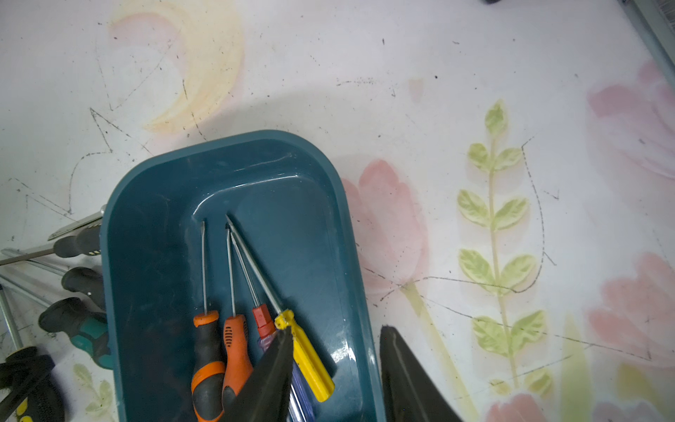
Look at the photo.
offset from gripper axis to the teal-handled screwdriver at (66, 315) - left by 23.8 centimetres, then down by 8.5 centimetres
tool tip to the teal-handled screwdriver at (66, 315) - 26.6 centimetres
